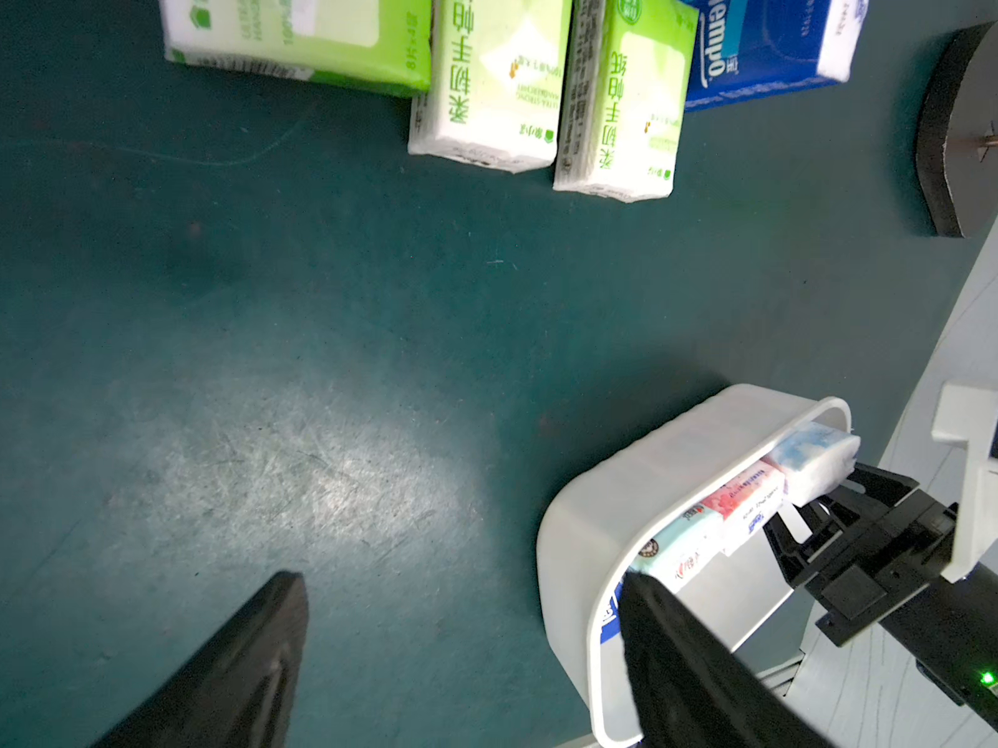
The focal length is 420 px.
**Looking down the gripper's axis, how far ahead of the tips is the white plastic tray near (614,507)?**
Roughly 10.3 centimetres.

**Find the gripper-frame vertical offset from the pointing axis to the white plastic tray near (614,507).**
Down by 7.5 centimetres.

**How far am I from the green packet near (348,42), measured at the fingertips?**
Roughly 14.1 centimetres.

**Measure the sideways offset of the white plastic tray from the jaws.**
Right by 7.9 centimetres.

